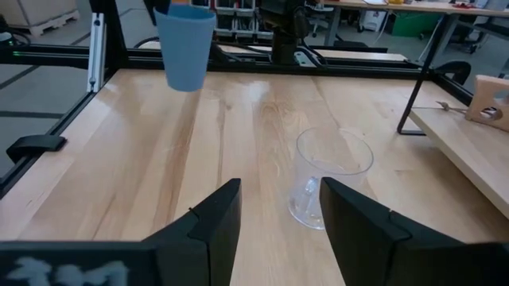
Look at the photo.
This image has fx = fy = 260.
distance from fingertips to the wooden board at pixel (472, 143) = 35.4 centimetres
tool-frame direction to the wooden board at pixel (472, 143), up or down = down
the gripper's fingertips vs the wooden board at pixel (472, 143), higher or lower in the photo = lower
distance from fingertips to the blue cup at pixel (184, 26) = 29.5 centimetres
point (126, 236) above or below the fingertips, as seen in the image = below
